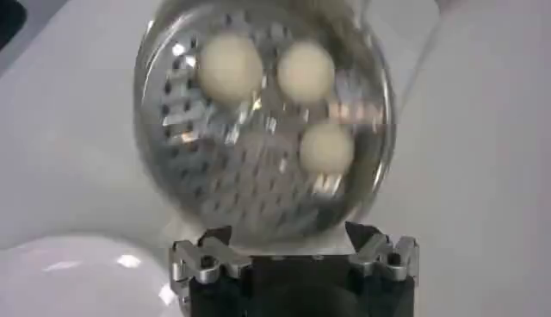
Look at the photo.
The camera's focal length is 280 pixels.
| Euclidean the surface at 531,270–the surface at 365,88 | 39 cm |
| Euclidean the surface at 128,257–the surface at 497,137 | 63 cm |
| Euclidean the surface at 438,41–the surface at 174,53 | 65 cm |
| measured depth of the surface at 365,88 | 37 cm |
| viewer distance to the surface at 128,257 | 39 cm |
